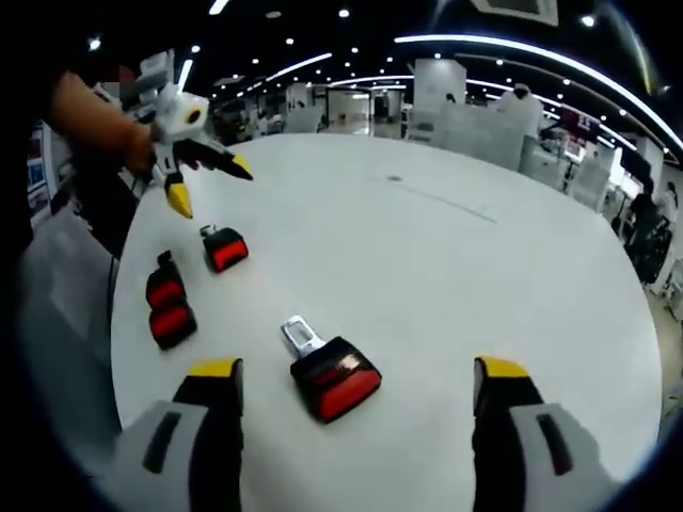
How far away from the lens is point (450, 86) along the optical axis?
125.76 inches

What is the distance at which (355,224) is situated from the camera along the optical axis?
32.9 centimetres

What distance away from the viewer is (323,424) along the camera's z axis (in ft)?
0.41

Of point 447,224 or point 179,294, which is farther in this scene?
point 447,224

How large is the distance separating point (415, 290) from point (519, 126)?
0.98 meters

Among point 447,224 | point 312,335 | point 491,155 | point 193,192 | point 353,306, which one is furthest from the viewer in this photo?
point 491,155

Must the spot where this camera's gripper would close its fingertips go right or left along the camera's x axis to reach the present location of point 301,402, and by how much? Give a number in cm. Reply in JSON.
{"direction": "left", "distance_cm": 3.8}

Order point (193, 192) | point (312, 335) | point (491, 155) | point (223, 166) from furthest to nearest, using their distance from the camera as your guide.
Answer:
point (491, 155)
point (193, 192)
point (223, 166)
point (312, 335)

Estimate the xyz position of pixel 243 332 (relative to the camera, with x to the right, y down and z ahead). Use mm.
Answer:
(-95, 63, 183)

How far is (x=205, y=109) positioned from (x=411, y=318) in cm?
37.2

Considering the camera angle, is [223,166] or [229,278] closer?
[229,278]

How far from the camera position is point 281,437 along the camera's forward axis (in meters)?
0.11

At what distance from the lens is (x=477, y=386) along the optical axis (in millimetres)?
81

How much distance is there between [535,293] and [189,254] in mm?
481

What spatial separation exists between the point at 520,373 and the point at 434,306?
0.439 feet

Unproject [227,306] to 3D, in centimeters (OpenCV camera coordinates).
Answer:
(-12.4, 4.5, 20.6)

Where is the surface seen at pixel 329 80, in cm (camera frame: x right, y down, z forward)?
(-53.5, -498.7, 468.4)

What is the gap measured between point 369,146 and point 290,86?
5674 millimetres

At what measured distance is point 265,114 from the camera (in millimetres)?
4515

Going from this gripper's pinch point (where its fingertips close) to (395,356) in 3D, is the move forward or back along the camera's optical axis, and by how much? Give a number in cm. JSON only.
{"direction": "forward", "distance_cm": 4.1}

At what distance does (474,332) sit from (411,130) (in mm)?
2948

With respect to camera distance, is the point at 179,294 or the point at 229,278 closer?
the point at 179,294

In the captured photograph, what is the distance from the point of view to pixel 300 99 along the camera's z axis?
4.69 m

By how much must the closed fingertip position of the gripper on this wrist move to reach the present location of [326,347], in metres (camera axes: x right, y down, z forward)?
(-0.020, -0.004, 0.023)

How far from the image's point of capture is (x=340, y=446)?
0.11 m

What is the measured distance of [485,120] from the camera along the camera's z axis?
0.72 m

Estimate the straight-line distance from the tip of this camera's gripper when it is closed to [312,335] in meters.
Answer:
0.06
